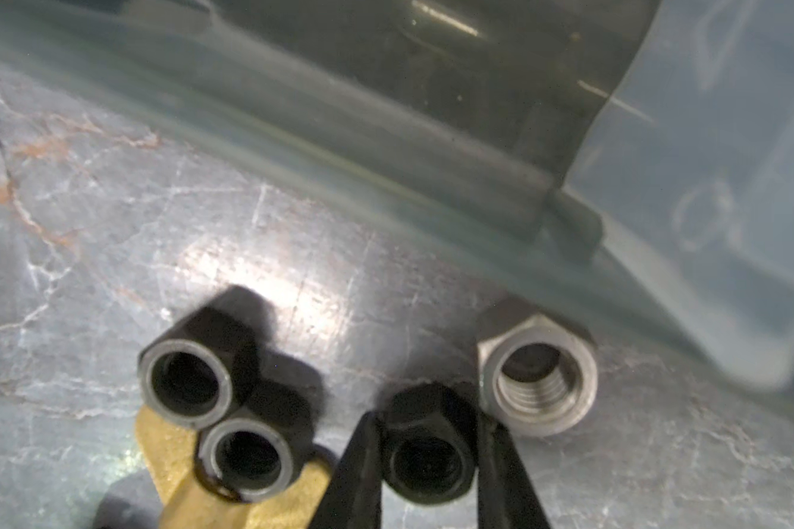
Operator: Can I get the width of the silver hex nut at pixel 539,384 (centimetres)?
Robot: 2.4 cm.
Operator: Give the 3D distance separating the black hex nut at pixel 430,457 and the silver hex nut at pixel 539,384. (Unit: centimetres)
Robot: 3.0 cm.
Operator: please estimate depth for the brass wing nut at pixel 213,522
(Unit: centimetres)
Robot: 8.8 cm.
